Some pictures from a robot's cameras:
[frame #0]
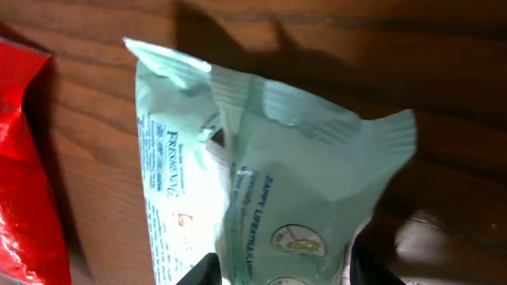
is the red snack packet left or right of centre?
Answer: Left.
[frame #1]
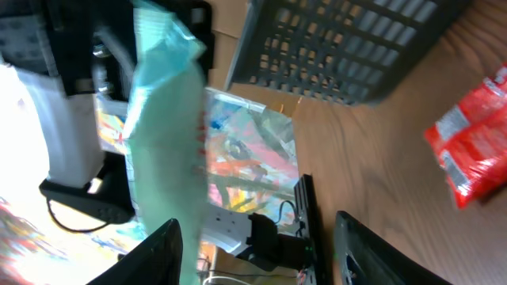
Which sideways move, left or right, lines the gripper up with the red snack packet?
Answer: Right.
